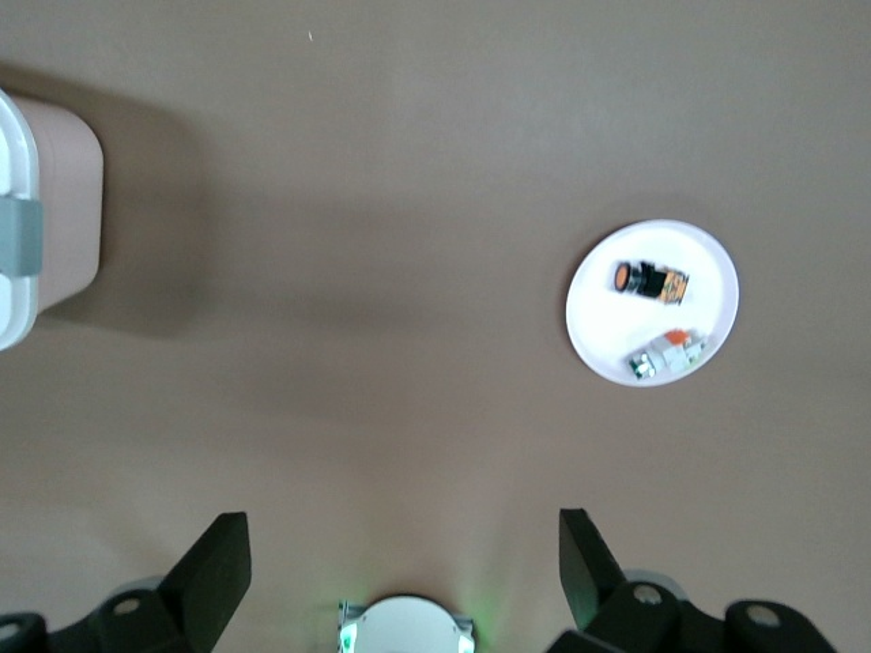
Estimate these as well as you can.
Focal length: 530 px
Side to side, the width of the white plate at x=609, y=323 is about 185 millimeters.
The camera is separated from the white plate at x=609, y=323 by 589 millimeters.
